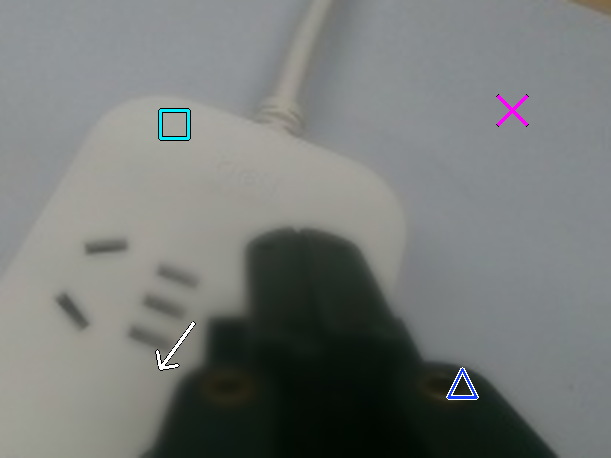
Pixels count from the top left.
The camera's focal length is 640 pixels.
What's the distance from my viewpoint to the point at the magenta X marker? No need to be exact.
8 inches
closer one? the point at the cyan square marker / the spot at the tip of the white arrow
The spot at the tip of the white arrow
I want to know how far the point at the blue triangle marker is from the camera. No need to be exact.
3 inches
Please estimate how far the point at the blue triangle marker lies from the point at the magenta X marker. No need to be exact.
6 inches
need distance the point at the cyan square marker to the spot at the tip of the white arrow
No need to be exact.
2 inches
